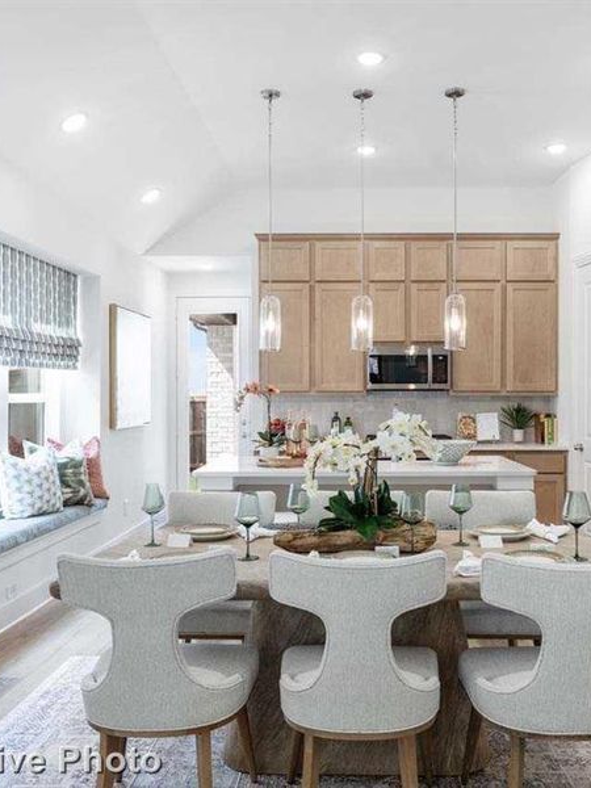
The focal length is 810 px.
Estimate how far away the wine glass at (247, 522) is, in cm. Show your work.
Endpoints: (247, 492), (247, 561)
Physical size ≈ 24.2 cm
Size in pixels = 561 − 492 = 69 px
Depth = focal length × physical size / size in pixels = 810 × 24.2 / 69 = 284.1 cm
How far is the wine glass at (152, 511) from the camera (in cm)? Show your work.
Endpoints: (153, 482), (153, 547)
Physical size ≈ 23.9 cm
Size in pixels = 547 − 482 = 65 px
Depth = focal length × physical size / size in pixels = 810 × 23.9 / 65 = 297.8 cm
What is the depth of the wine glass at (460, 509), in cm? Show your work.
Endpoints: (461, 485), (461, 546)
Physical size ≈ 23.3 cm
Size in pixels = 546 − 485 = 61 px
Depth = focal length × physical size / size in pixels = 810 × 23.3 / 61 = 309.4 cm
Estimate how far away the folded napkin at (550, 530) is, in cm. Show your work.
Endpoints: (525, 527), (567, 535)
Physical size ≈ 16.9 cm
Size in pixels = √((567 − 525)² + (535 − 527)²) = 43 px
Depth = focal length × physical size / size in pixels = 810 × 16.9 / 43 = 318.3 cm
